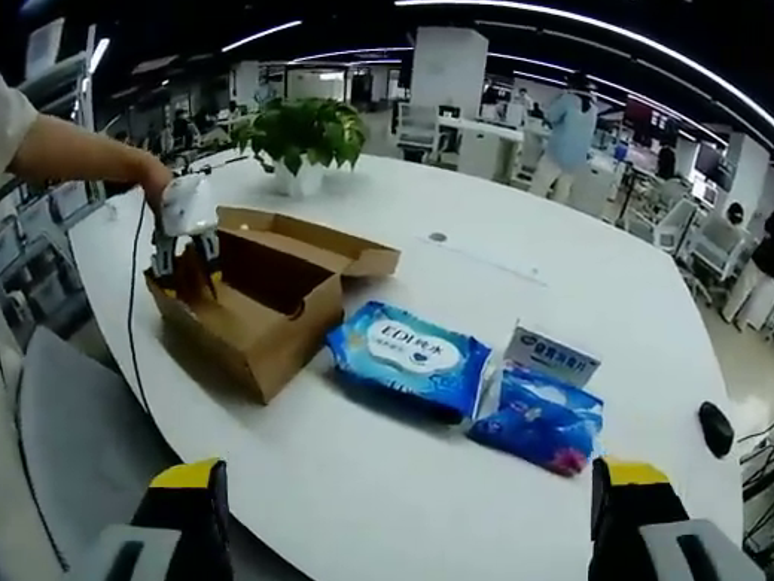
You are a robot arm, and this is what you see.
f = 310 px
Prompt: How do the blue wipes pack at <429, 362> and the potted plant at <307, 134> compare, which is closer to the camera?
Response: blue wipes pack

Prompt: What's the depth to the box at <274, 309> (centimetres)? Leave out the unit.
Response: 43.6

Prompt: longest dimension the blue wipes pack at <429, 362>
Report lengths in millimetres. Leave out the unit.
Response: 171

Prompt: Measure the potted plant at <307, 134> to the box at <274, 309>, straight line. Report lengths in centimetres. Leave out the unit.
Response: 51.0

